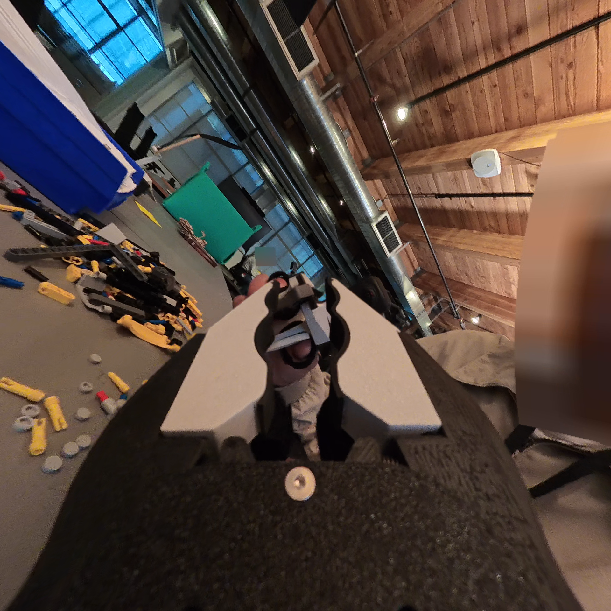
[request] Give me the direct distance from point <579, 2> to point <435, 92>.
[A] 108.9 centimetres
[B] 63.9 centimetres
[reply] A
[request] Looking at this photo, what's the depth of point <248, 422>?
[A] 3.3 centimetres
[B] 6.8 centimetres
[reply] B
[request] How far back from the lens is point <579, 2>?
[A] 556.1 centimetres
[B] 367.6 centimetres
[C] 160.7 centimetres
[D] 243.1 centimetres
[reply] C
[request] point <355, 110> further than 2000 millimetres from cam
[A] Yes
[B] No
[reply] A
